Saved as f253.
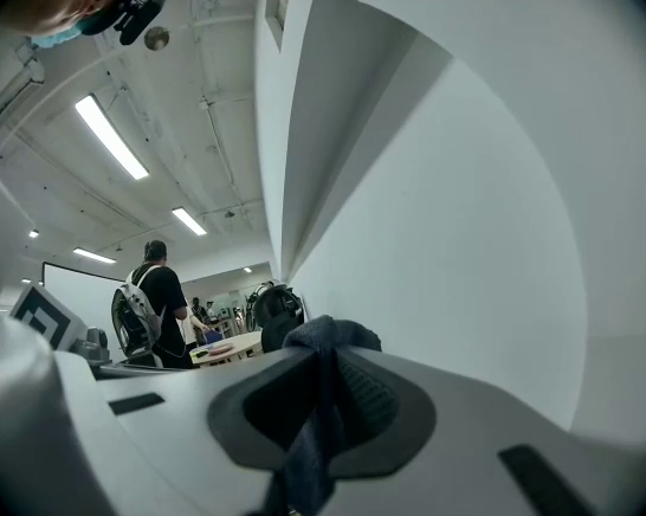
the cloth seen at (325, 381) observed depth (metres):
0.10
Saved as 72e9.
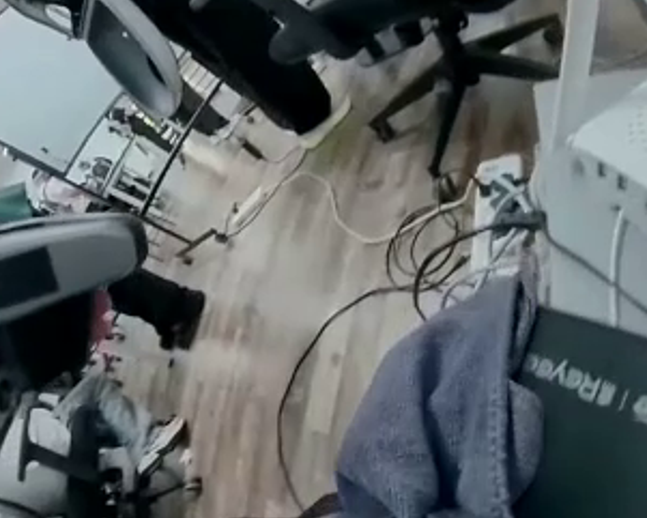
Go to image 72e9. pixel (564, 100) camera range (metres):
0.14
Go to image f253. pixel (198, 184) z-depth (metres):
2.53
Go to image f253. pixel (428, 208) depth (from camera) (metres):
0.29
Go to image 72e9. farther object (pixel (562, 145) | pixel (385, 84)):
pixel (385, 84)
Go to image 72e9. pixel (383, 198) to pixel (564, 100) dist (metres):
0.82
